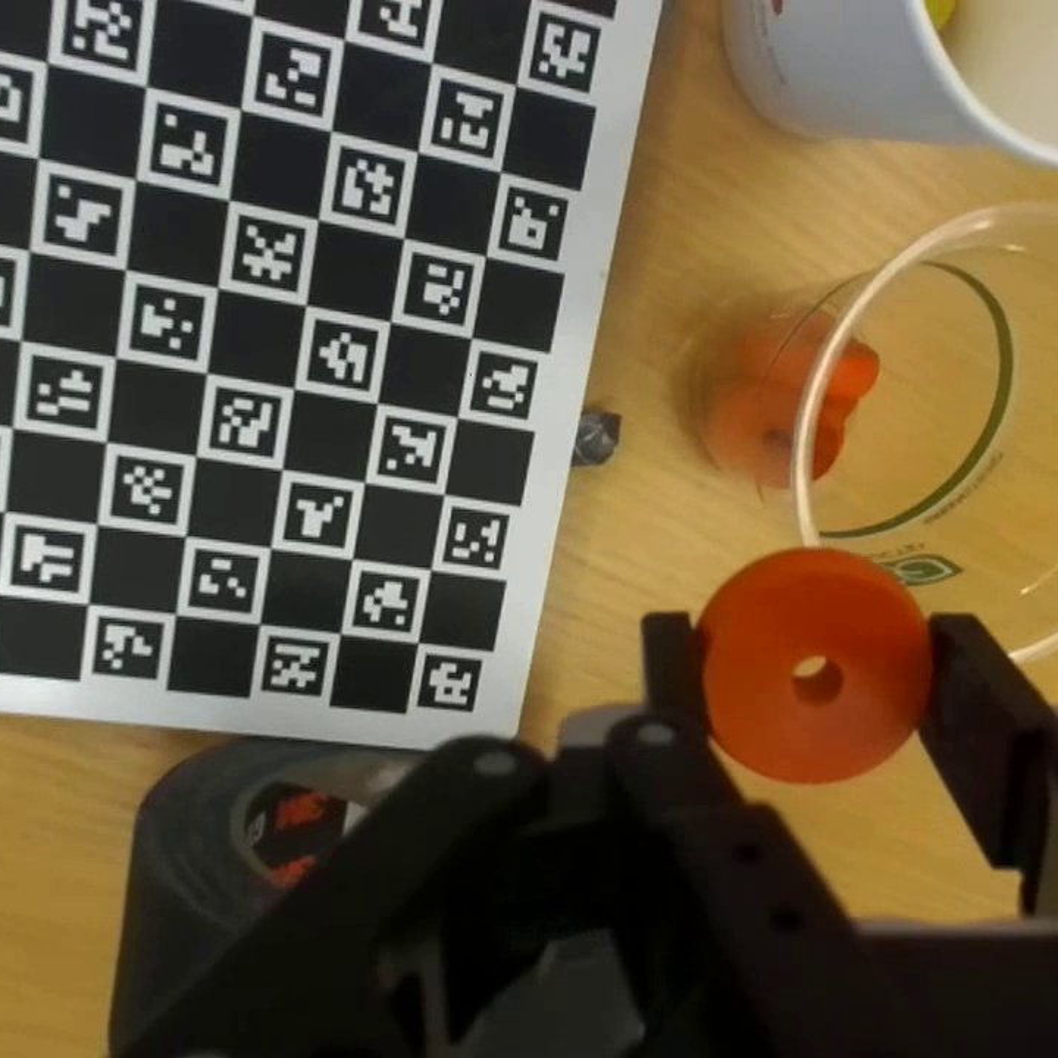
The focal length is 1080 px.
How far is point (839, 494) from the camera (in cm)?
32.3
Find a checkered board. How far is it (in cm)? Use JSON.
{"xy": [140, 266], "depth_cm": 24.3}
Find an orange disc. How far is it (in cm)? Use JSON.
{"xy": [813, 629], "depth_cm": 15.4}
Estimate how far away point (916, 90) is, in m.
0.201
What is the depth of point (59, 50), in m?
0.229
